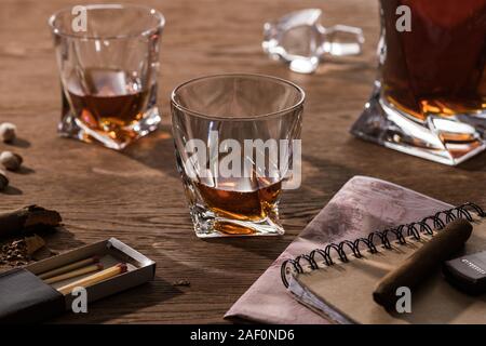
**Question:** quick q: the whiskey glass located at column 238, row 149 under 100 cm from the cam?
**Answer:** Yes.

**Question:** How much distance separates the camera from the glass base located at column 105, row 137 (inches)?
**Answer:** 39.6 in.

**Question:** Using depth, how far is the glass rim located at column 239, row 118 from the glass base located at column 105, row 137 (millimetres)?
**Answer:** 212 mm.

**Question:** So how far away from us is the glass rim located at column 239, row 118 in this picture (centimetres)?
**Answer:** 82.1 cm.

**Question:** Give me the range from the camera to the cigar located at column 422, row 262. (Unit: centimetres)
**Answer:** 77.6 cm.

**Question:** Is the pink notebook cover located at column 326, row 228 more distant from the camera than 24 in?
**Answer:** Yes.

